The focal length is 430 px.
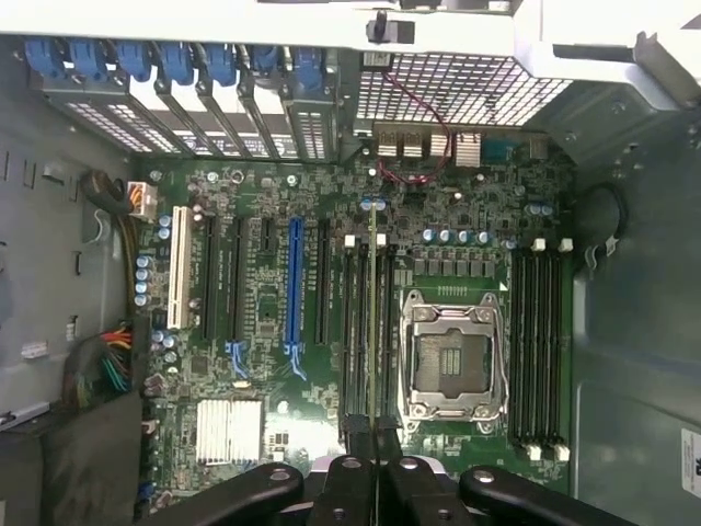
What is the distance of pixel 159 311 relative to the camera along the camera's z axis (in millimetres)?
308

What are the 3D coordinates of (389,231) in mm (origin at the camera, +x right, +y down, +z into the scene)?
(29, -27, 318)

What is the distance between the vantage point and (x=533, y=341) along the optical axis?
315 millimetres

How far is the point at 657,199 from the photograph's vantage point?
234 mm

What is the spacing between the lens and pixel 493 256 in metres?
0.319

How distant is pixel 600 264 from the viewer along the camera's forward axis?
0.955ft

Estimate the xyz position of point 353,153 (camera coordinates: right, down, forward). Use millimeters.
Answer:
(3, -84, 320)

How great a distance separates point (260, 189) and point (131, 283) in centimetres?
11.4

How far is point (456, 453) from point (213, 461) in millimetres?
174

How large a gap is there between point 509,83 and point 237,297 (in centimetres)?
21.7

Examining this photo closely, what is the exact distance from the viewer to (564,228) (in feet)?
1.057

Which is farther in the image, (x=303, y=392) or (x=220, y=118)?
(x=303, y=392)

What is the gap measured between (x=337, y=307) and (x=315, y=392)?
0.064 m

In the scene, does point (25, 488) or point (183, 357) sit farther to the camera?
point (183, 357)

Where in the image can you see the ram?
(372, 308)

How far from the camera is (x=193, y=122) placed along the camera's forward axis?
24.7cm

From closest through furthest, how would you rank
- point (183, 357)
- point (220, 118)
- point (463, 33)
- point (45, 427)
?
point (463, 33), point (45, 427), point (220, 118), point (183, 357)

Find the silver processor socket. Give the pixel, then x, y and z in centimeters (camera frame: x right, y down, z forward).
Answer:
(451, 355), at (7.4, 6.4, 31.3)

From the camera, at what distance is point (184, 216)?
300 mm
